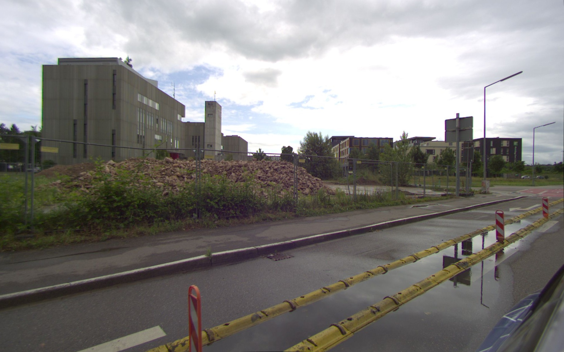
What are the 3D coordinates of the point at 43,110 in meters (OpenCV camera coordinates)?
(-51.55, -13.29, 64.18)

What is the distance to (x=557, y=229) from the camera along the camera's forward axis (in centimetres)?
828

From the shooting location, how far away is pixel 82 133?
63932mm

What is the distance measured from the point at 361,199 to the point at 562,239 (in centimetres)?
646

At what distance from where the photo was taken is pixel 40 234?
5617mm

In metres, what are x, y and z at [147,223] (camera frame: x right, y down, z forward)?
(-3.18, 1.19, 7.11)

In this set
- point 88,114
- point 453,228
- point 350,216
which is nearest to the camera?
point 453,228

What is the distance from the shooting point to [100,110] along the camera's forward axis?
209 feet

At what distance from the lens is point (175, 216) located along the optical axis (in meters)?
7.50

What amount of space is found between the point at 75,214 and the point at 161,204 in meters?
1.78

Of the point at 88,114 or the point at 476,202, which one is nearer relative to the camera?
the point at 476,202

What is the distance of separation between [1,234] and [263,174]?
13.9m

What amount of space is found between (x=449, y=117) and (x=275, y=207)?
15340mm

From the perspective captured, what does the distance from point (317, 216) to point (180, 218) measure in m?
4.26

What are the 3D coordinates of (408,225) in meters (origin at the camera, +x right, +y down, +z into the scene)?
(4.03, 1.59, 9.04)

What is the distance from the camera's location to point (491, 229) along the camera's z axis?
8296mm

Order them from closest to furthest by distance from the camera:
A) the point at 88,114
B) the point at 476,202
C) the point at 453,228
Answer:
the point at 453,228 < the point at 476,202 < the point at 88,114

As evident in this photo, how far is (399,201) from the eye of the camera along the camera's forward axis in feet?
45.3

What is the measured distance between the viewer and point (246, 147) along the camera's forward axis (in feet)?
28.6

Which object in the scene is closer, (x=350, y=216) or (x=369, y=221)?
(x=369, y=221)

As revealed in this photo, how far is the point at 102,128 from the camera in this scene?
63680 mm

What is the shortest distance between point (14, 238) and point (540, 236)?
38.1ft

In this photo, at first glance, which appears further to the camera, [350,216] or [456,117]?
[456,117]
